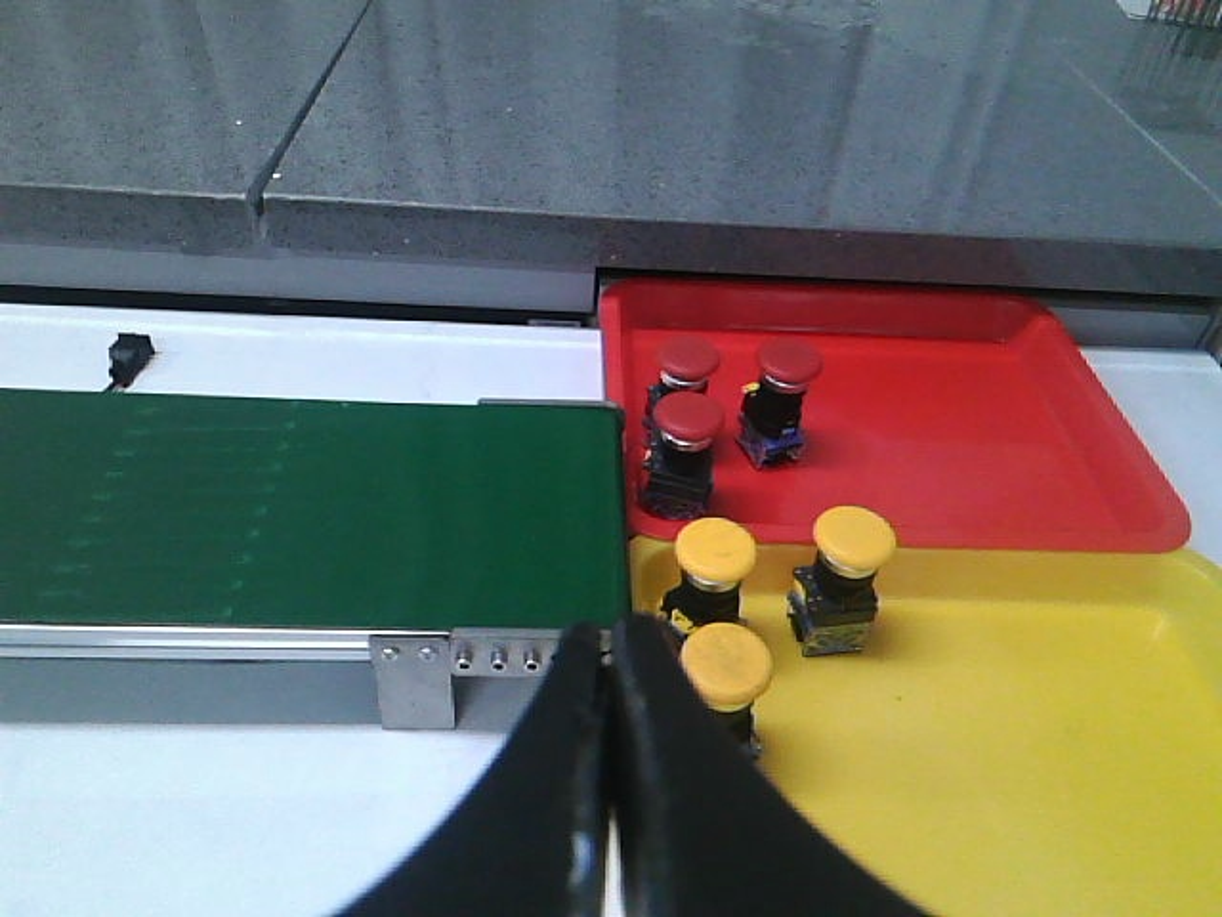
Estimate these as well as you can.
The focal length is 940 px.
Q: Which is nearest the camera out of the yellow button at <728, 660> and the red tray at <957, 415>?
A: The yellow button
Q: Camera-to-yellow tray at <1012, 755> range in mm?
A: Roughly 440 mm
Q: What gripper opening do I need for the red button at <684, 415> in mm?
A: Roughly 36 mm
